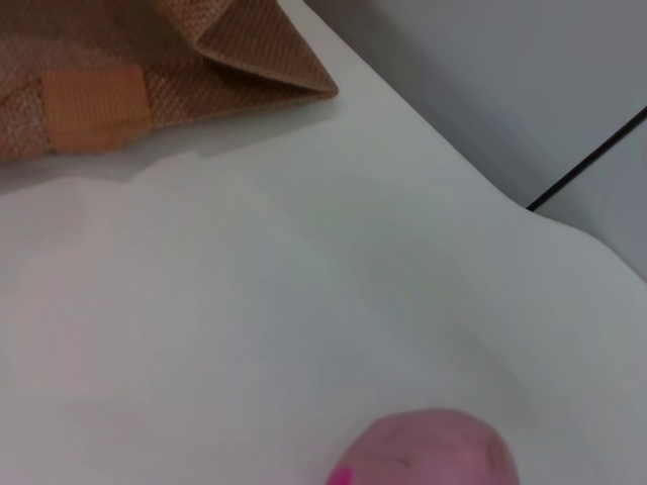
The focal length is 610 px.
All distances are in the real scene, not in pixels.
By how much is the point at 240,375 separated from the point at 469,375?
0.308 ft

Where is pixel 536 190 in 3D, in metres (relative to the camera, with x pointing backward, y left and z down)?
(-0.344, -0.116, -0.029)

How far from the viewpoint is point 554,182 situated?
336mm

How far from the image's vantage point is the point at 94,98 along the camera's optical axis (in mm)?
238

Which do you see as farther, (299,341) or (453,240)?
(453,240)

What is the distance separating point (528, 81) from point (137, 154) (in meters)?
0.189

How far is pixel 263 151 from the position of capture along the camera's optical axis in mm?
271

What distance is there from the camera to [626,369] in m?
0.277

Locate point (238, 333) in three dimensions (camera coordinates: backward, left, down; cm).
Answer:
(-22.7, 3.4, 3.4)

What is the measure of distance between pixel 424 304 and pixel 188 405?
0.105 meters

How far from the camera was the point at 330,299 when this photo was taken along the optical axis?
0.246 metres

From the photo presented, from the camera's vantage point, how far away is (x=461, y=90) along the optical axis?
1.097 ft

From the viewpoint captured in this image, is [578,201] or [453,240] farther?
[578,201]

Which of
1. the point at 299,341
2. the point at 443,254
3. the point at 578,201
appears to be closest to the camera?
the point at 299,341

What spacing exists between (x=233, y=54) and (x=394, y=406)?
153 mm

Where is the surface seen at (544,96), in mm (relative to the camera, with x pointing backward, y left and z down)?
(-304, -106, -72)

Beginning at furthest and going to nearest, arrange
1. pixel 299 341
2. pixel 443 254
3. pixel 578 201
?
pixel 578 201
pixel 443 254
pixel 299 341

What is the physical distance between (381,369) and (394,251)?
0.055 m

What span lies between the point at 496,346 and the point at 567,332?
1.54 inches

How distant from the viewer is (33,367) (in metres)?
0.200

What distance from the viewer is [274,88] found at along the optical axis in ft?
0.921

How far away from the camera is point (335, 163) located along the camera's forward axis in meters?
0.281
